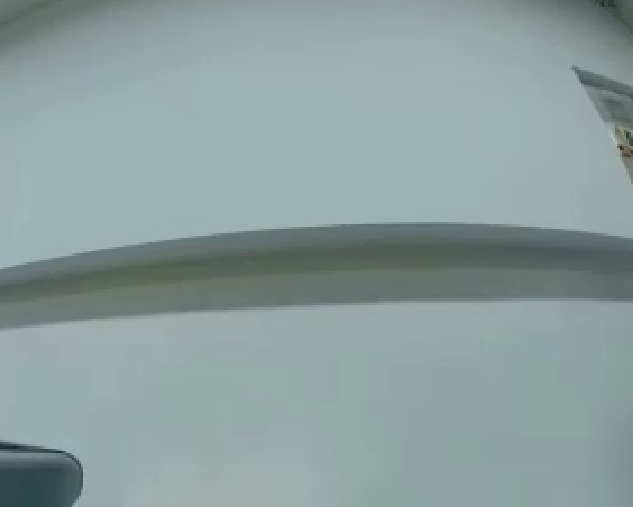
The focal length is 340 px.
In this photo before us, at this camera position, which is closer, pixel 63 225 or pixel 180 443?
pixel 180 443

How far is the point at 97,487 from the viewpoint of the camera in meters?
0.656

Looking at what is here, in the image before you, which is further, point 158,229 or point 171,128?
point 171,128

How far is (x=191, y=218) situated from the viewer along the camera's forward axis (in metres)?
0.862

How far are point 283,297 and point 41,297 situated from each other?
814mm

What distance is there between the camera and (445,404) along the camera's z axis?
87.9cm

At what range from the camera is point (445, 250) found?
107.1 centimetres

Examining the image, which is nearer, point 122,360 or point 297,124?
point 122,360

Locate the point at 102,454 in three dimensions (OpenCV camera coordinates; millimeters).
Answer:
(-585, 551, 702)

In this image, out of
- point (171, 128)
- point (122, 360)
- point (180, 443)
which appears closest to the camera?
point (180, 443)

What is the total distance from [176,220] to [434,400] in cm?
83.4

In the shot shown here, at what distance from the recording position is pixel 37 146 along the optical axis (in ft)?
3.171

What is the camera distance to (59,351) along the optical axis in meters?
0.817

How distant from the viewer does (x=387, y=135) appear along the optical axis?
40.33 inches

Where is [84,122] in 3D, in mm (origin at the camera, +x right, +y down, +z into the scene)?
(-745, -508, 1012)

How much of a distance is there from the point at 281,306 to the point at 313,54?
84.3 centimetres

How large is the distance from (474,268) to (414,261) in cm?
19.3

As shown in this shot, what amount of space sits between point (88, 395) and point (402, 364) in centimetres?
91.3

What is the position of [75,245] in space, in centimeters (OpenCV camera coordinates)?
(-65.6, -6.0, 80.6)

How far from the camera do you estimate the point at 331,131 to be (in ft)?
3.327

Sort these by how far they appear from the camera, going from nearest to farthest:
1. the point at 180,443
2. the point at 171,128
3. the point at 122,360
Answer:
1. the point at 180,443
2. the point at 122,360
3. the point at 171,128

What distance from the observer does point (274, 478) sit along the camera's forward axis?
74.2 centimetres

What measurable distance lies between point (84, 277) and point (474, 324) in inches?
47.24
